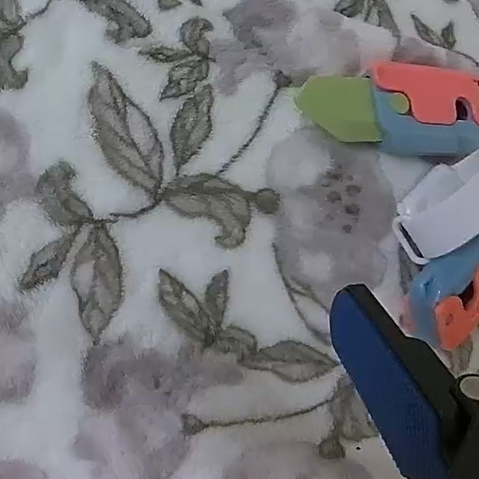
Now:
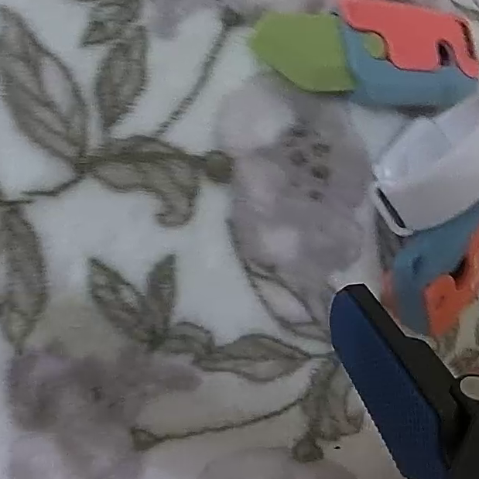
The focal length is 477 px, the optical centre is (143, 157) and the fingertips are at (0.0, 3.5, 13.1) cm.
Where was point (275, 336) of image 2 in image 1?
[309, 343]
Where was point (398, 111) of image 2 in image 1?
[422, 159]
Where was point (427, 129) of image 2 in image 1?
[445, 174]
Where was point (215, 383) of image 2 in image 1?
[256, 380]
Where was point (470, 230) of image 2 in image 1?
[477, 259]
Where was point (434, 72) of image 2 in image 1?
[452, 125]
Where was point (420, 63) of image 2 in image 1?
[439, 117]
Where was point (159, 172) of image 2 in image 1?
[220, 204]
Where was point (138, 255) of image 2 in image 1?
[199, 269]
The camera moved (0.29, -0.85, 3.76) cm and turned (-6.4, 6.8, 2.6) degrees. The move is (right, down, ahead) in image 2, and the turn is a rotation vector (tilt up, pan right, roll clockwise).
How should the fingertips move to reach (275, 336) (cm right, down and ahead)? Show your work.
Match in image 1: (309, 343)
Lens distortion: too large to triangulate
Depth by eye ≈ 14.9 cm
Right of the camera ≈ 4.5 cm
Down from the camera ≈ 6.1 cm
From the fingertips = (right, down, depth) − fingertips = (4.5, 6.1, 14.9) − (0.0, 3.5, 13.1) = (4.5, 2.6, 1.8) cm
Between the fingers? no
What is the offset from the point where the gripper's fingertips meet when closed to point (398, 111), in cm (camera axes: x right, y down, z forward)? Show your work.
Match in image 1: (422, 159)
Lens distortion: too large to triangulate
Depth by eye ≈ 17.4 cm
Right of the camera ≈ 10.4 cm
Down from the camera ≈ -1.9 cm
From the fingertips = (right, down, depth) − fingertips = (10.4, -1.9, 17.4) − (0.0, 3.5, 13.1) = (10.4, -5.4, 4.3) cm
Between the fingers? no
